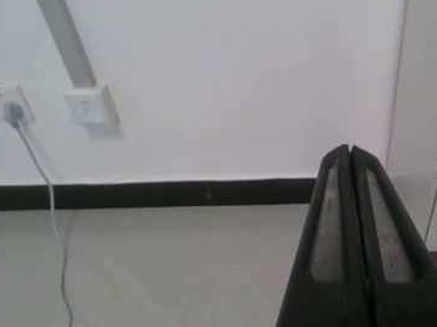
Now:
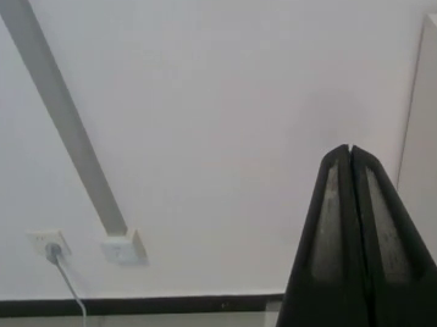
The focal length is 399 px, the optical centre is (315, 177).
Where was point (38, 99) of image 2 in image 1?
out of view
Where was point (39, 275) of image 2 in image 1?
[2, 152]
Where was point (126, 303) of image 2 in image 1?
[100, 191]
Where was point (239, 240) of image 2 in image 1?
[225, 101]
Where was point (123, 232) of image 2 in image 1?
[92, 83]
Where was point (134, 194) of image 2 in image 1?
[102, 29]
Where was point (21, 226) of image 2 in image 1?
out of view
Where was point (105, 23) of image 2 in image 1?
out of view
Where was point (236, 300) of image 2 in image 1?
[224, 189]
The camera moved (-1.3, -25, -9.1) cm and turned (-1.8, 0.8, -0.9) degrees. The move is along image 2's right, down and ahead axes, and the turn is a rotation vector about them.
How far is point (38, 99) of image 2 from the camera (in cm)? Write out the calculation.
In image 1: out of view, so can't triangulate
Depth: about 51.4 cm
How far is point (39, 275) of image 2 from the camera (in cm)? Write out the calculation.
In image 1: (2, 152)
Lens distortion: small
With the camera's turn undone = (2, 152) rotated by (1.8, -0.8, 0.9) degrees = (-7, 134)
Disparity in y = 134 - 275 = -141 px
Pixels from centre = 134 - 177 = -43 px
Depth = (focal length * move down - pixels from centre * move ahead) / disparity = (399 * (-25) - (-43) * (-9.1)) / (-141) = (-9975 - 391.3) / (-141) = -10366.3 / (-141) = 73.5 cm
